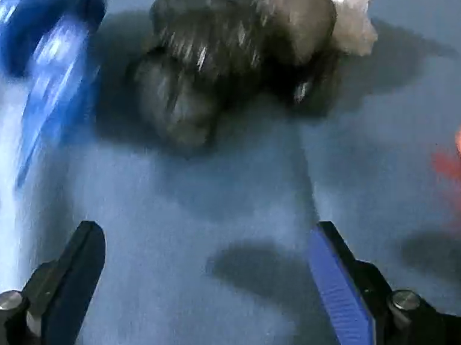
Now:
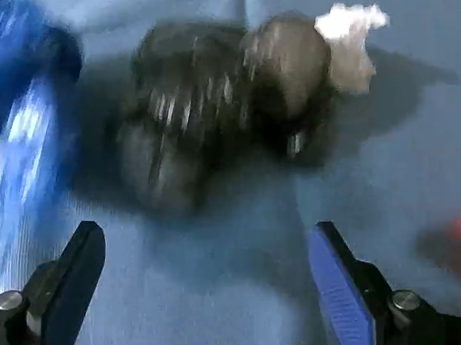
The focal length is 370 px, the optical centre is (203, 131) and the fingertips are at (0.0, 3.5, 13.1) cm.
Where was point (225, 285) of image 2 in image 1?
[234, 218]
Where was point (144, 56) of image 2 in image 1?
[162, 9]
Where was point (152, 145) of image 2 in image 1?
[169, 82]
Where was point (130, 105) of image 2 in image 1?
[150, 45]
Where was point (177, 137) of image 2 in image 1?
[193, 75]
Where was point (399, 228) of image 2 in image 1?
[398, 178]
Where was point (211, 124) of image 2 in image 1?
[225, 66]
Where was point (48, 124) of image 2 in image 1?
[75, 52]
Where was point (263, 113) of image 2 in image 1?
[273, 60]
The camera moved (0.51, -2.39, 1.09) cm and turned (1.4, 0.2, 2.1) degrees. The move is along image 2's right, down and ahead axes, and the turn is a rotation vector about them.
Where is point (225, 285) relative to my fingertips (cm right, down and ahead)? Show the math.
In image 1: (234, 218)
Lens distortion: too large to triangulate
Depth by eye ≈ 14.7 cm
Right of the camera ≈ 0.9 cm
Down from the camera ≈ 6.5 cm
Offset = (right, down, depth) - fingertips = (0.9, 6.5, 14.7) - (0.0, 3.5, 13.1) = (0.9, 3.0, 1.6) cm
Between the fingers? no
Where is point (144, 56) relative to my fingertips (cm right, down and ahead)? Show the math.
In image 1: (162, 9)
Lens distortion: too large to triangulate
Depth by eye ≈ 17.9 cm
Right of the camera = (x - centre x) · depth / focal length = (144 - 203) · 17.9 / 370 = -2.9 cm
Down from the camera = (y - centre y) · depth / focal length = (56 - 131) · 17.9 / 370 = -3.6 cm
Offset = (right, down, depth) - fingertips = (-2.9, -3.6, 17.9) - (0.0, 3.5, 13.1) = (-2.9, -7.1, 4.8) cm
Between the fingers? no
